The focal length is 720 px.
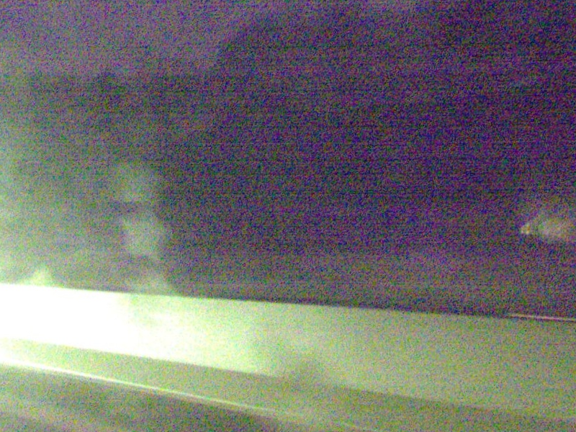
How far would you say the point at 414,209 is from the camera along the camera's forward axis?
1422 inches

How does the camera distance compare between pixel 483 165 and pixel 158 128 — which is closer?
pixel 483 165

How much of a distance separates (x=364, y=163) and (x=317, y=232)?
9.43 metres

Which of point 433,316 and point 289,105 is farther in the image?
point 289,105

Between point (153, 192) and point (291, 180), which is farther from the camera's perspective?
point (153, 192)

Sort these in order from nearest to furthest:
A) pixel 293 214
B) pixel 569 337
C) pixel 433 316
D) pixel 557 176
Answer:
pixel 569 337 → pixel 433 316 → pixel 557 176 → pixel 293 214

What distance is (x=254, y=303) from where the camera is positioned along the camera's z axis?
6.16 m

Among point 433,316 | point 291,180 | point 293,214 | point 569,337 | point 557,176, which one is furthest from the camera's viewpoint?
point 291,180

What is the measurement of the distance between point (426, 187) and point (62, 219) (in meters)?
27.9

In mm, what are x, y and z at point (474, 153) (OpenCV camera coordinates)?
(8745, -2886, 36030)

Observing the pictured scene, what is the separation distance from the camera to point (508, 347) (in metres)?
4.97

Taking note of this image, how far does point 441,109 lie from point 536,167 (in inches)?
444

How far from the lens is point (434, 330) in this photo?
5274mm

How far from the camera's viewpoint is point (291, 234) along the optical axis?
37694 mm

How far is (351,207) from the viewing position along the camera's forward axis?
37.9 meters

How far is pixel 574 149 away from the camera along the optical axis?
127ft

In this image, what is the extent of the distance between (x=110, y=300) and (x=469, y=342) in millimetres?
3653

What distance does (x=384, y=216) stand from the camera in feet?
117

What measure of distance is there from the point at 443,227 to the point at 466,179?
9.89 feet

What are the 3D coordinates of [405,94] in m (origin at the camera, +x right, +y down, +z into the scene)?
(6.21, -6.40, 40.49)

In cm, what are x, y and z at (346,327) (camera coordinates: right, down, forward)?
(44, 84, 567)

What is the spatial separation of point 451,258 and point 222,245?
13830mm

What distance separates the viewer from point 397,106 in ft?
135
